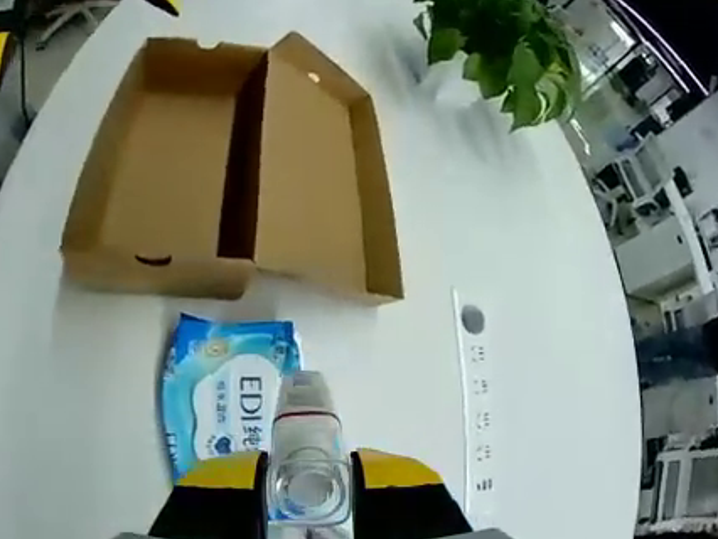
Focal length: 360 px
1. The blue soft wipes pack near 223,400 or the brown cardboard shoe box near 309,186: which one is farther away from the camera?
The brown cardboard shoe box
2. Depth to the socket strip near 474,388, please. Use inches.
15.9in
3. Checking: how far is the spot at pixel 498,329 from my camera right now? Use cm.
45.6cm
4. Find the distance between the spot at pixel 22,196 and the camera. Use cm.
25.4cm
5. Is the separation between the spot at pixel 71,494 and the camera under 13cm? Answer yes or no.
No
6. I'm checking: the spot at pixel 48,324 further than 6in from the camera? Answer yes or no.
Yes
